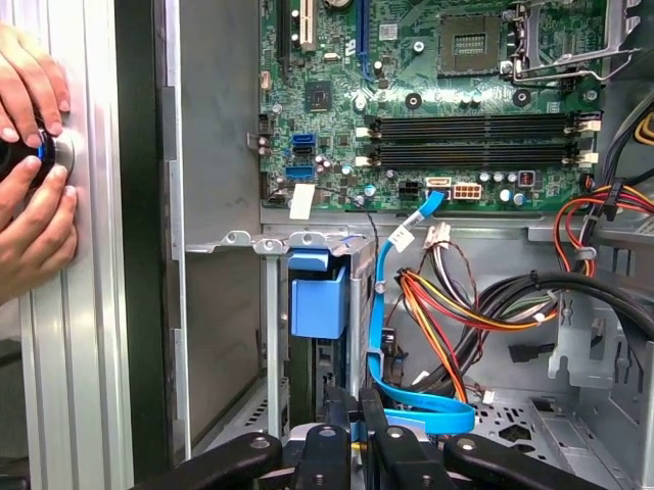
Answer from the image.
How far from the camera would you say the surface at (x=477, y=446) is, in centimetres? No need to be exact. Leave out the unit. 10
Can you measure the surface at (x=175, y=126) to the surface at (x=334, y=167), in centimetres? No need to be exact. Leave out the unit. 16
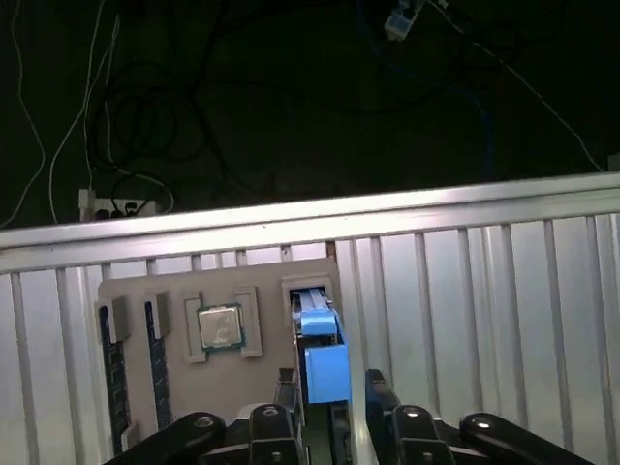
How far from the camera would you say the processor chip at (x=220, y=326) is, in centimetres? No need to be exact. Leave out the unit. 32
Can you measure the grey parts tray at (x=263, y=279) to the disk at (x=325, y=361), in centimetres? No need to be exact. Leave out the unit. 16
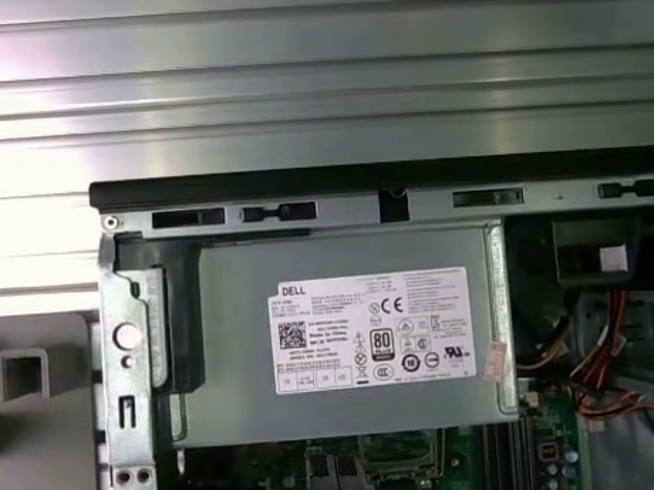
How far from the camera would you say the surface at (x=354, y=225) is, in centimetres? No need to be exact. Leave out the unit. 21
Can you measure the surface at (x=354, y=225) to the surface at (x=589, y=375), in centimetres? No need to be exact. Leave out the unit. 20
